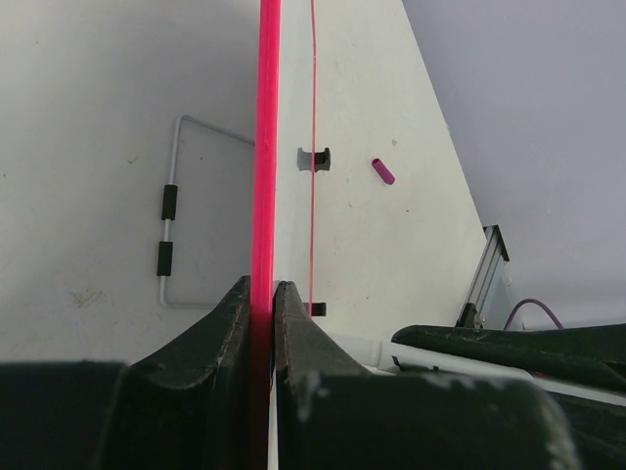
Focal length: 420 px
[request] Who's farther from the camera here, pixel <513, 218> or pixel <427, 242>?
[1] pixel <427, 242> [2] pixel <513, 218>
[reply] [2]
[request] Which one is closer up, pixel <353, 333> or pixel <507, 188>?
[1] pixel <507, 188> [2] pixel <353, 333>
[reply] [2]
[request] How far does pixel <575, 352> lie from the point of view of this shot?
[1] 0.135 meters [2] 0.032 meters [3] 0.016 meters [4] 0.066 meters
[reply] [1]
[request] What distance separates pixel <134, 127> from the camera?
[1] 0.568 meters [2] 0.087 meters [3] 0.163 meters [4] 0.304 meters
[reply] [4]
